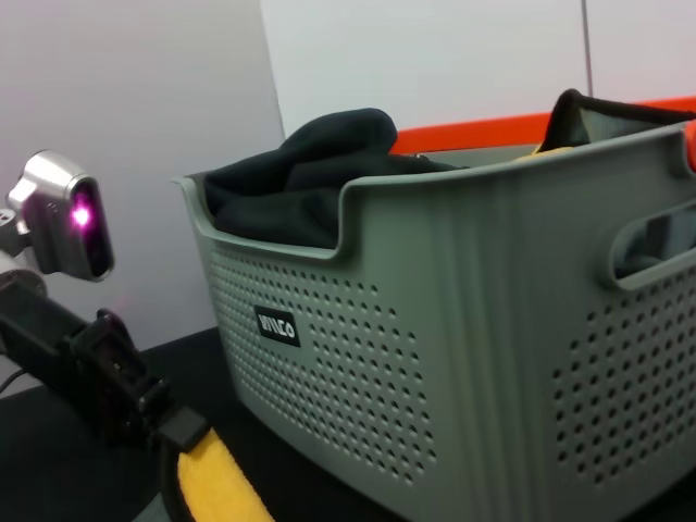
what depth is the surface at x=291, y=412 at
44.7 cm

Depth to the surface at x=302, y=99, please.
78.6 cm

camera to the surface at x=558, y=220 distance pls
27.9 cm

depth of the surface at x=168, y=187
69.9 cm

